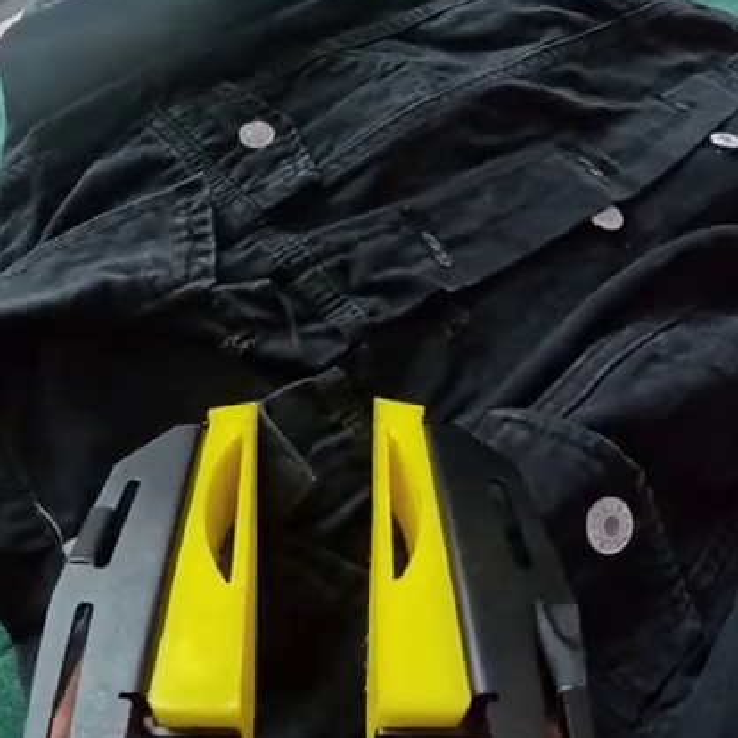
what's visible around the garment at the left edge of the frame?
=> A green surface shows at the left edge, beside the garment.
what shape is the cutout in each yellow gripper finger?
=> a half-moon, curved on one side
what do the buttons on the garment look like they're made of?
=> They look like silvery metal.
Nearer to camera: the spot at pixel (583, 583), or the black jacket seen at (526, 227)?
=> the spot at pixel (583, 583)
